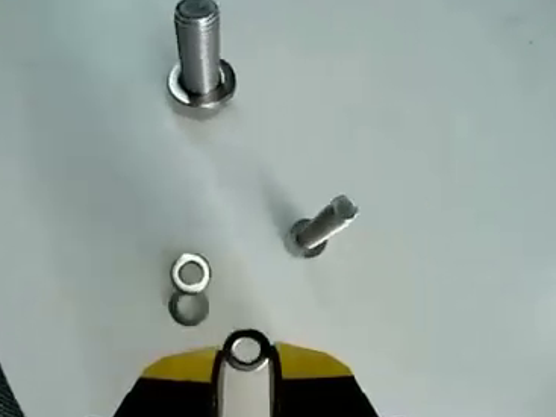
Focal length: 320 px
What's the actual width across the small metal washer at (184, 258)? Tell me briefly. 1.8 centimetres
